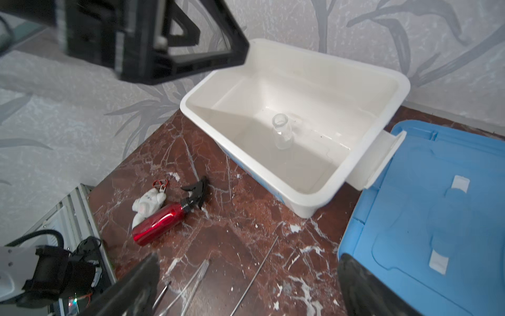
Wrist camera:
Would a rightward sideways sweep of the gripper, in the camera's view, be the direction that could clip the blue lid @ (423, 192)?
A. yes
B. no
A.
If the blue lid @ (423, 192) were pushed directly toward the centre of the photo, which way would it move in the image, right or left?
A. right
B. left
B.
